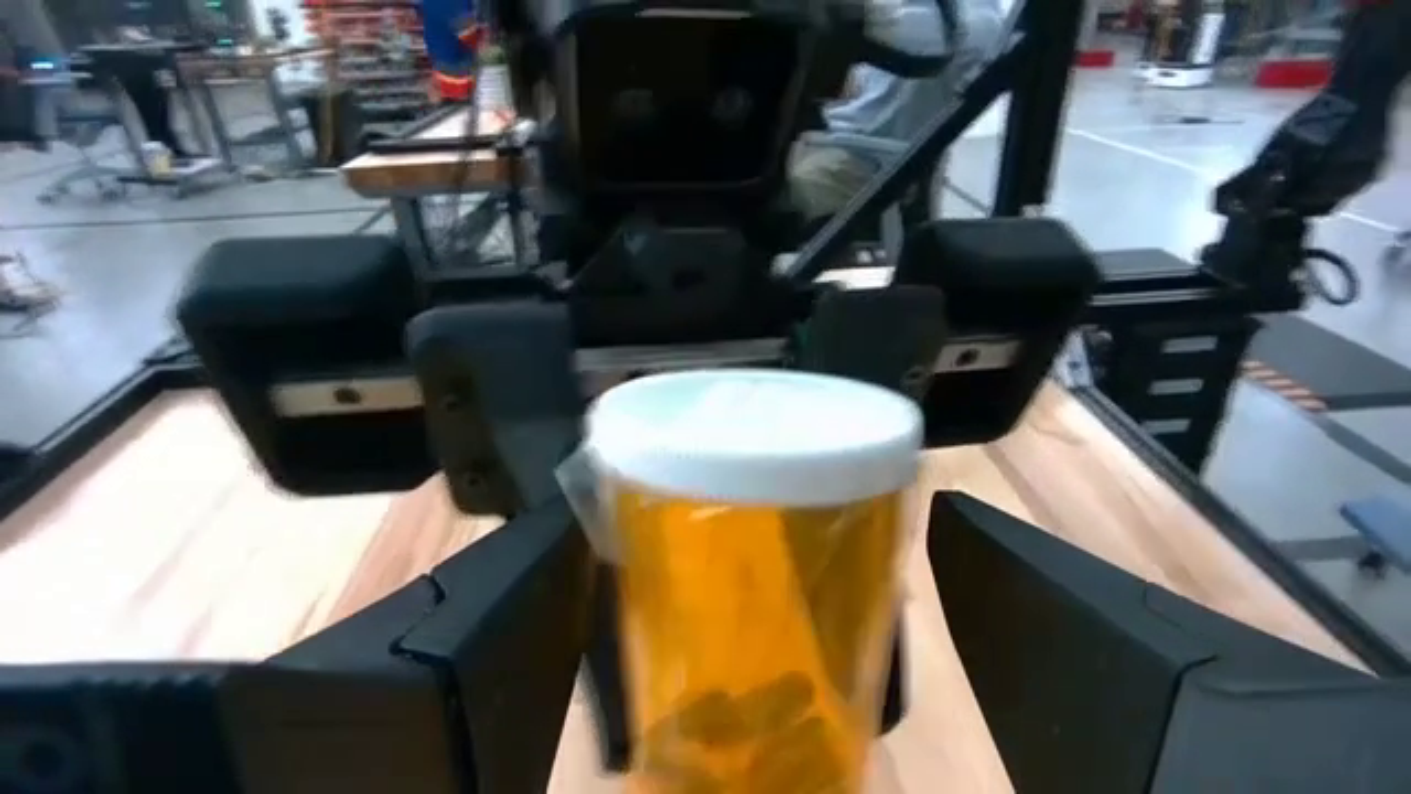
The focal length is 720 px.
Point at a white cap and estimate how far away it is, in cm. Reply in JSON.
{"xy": [741, 437], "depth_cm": 8.3}
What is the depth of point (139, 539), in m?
0.43
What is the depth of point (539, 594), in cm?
7.9
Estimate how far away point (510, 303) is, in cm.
14.4
